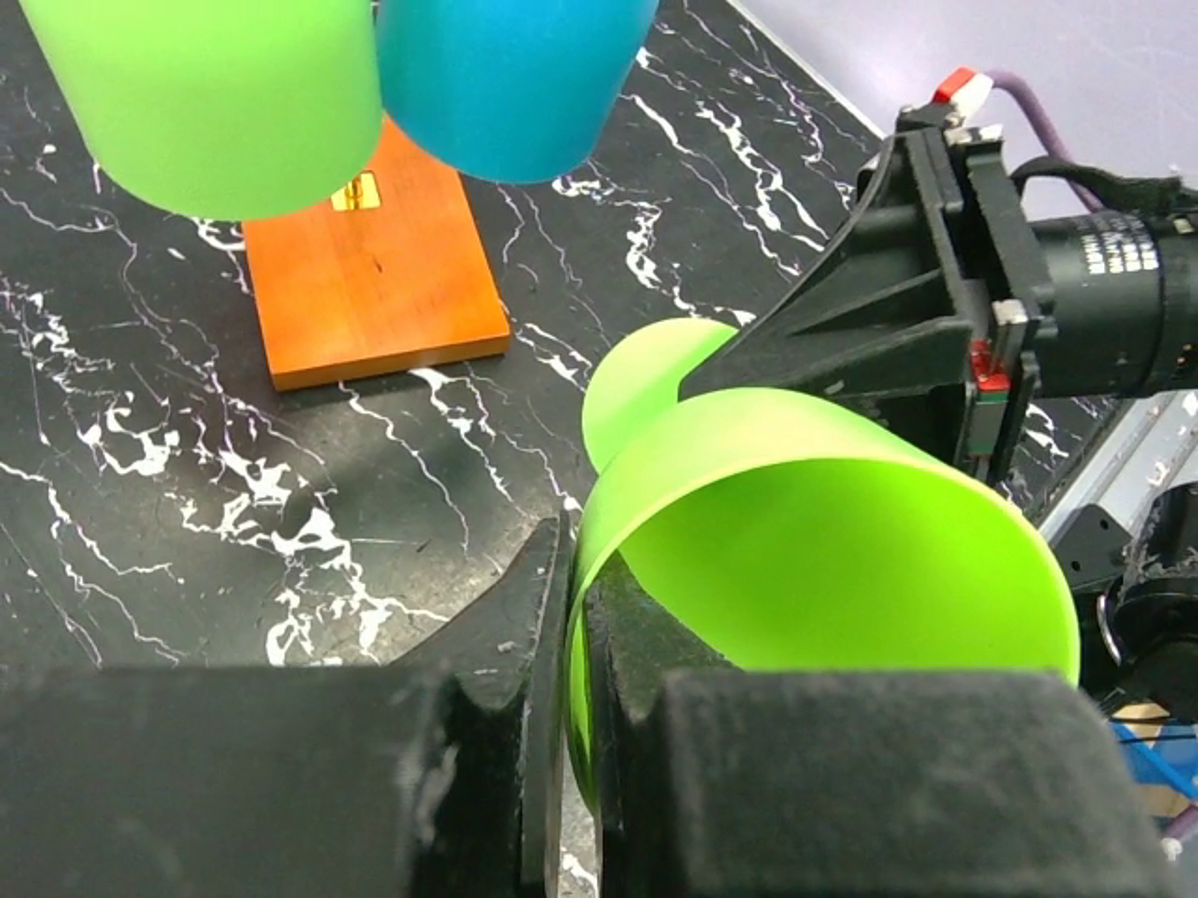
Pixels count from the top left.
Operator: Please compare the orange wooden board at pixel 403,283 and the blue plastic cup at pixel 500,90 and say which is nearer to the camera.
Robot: The blue plastic cup is the nearer one.
